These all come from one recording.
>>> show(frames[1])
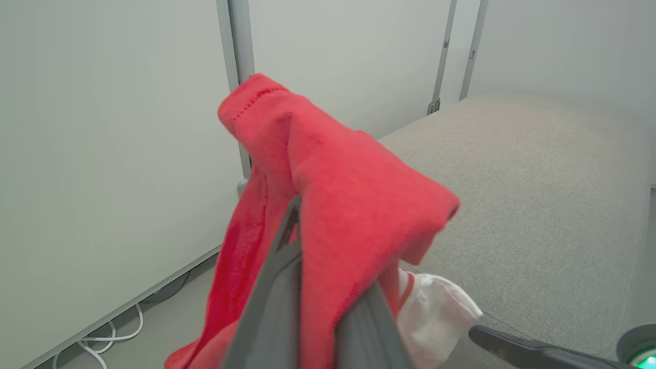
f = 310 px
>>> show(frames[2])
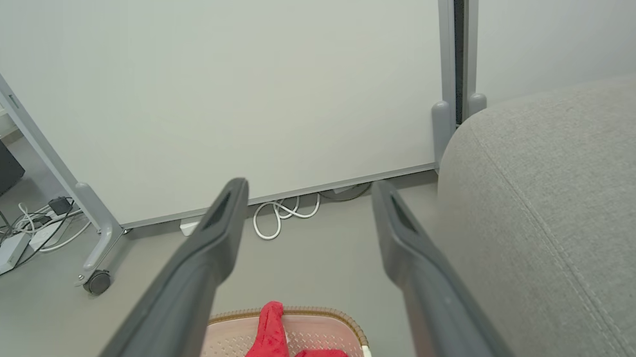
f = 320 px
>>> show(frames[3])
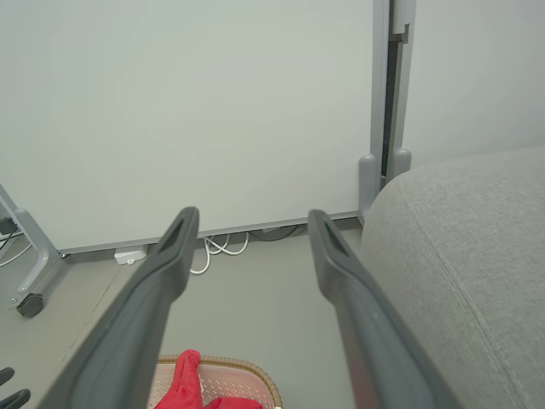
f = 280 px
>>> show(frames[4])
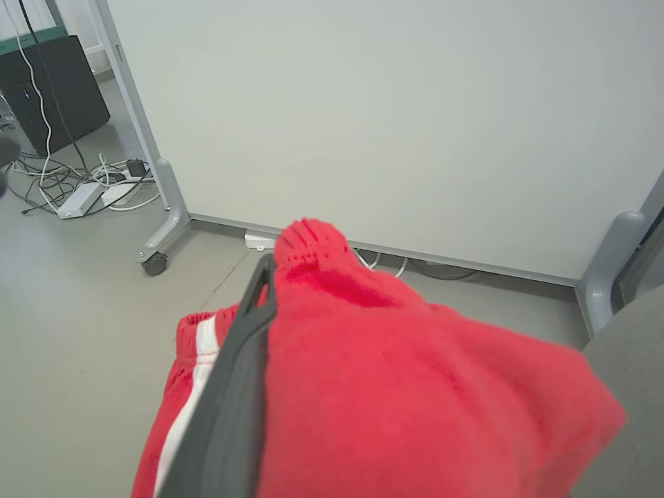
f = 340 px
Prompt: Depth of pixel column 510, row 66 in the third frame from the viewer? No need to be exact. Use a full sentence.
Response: The camera is separated from pixel column 510, row 66 in the third frame by 56 cm.

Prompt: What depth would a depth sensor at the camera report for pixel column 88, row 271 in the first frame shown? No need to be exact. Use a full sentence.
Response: The z-distance from the camera to pixel column 88, row 271 in the first frame shown is 58 cm.

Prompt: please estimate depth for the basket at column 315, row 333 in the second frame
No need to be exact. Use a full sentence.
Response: The distance from the camera to the basket at column 315, row 333 in the second frame is 47 cm.

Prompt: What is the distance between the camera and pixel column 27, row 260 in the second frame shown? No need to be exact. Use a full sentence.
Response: The range from the camera to pixel column 27, row 260 in the second frame shown is 103 cm.

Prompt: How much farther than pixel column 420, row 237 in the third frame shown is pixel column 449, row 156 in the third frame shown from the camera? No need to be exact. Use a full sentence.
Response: The distance from the camera to pixel column 449, row 156 in the third frame shown minus the distance to pixel column 420, row 237 in the third frame shown comes out to 37 cm.

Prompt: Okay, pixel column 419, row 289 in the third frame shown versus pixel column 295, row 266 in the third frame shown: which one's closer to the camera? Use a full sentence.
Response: Of pixel column 419, row 289 in the third frame shown and pixel column 295, row 266 in the third frame shown, the camera is closer to pixel column 419, row 289 in the third frame shown.

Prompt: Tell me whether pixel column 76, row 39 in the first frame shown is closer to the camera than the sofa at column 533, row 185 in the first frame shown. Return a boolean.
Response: True

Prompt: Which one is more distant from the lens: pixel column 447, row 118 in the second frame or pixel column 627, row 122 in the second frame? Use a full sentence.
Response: Comparing how far pixel column 447, row 118 in the second frame and pixel column 627, row 122 in the second frame are from the camera, the farther is pixel column 447, row 118 in the second frame.

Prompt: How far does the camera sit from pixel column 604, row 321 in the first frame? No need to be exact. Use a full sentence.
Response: In camera coordinates, pixel column 604, row 321 in the first frame has a depth of 34 cm.

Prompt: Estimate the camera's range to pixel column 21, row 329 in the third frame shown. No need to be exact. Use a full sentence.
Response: The distance between the lens and pixel column 21, row 329 in the third frame shown is 68 cm.

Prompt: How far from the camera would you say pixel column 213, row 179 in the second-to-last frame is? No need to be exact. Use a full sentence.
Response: Relative to the camera, pixel column 213, row 179 in the second-to-last frame sits at a depth of 69 cm.

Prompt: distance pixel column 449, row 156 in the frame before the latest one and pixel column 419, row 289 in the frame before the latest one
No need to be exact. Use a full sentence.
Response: Measured in 3D, the distance from pixel column 449, row 156 in the frame before the latest one to pixel column 419, row 289 in the frame before the latest one is 53 cm.

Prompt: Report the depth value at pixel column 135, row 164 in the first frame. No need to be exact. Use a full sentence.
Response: The distance between the camera and pixel column 135, row 164 in the first frame comes out to 59 cm.

